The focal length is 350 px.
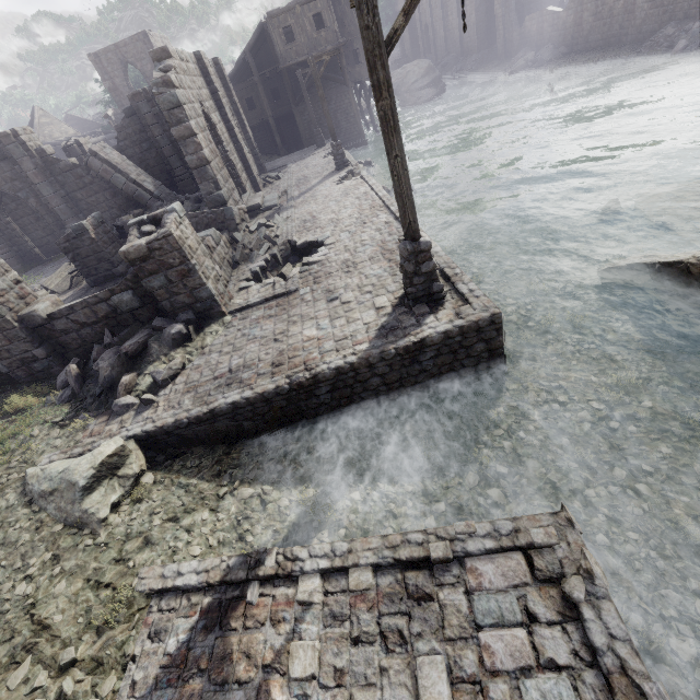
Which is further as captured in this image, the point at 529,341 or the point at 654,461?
the point at 529,341

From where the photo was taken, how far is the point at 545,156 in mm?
17188

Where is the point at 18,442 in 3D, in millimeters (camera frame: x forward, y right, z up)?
(7234, -6861, -1910)

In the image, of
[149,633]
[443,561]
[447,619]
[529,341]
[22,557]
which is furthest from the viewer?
[529,341]

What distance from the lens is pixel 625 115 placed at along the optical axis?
18.4 meters

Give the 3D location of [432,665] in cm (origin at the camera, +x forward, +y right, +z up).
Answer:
(340, 80, -307)

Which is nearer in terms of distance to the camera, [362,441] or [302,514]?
[302,514]

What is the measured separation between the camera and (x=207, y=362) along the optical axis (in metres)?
7.85

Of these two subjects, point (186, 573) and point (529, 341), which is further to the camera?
point (529, 341)

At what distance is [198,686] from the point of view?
12.7 ft

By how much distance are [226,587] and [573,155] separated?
20.6 meters

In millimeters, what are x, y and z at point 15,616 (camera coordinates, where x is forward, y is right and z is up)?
(4551, -4345, -3463)

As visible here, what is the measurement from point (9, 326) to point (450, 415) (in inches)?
415

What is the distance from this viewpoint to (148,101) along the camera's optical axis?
21359 mm

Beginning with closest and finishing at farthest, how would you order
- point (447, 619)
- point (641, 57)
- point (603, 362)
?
point (447, 619)
point (603, 362)
point (641, 57)

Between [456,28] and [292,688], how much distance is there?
62.6 metres

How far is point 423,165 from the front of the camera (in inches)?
851

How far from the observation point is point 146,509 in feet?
18.9

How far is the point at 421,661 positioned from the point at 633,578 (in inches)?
116

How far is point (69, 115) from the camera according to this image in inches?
2224

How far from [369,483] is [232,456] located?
2674mm

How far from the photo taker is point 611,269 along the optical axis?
8430 mm

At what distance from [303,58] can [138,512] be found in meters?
32.3
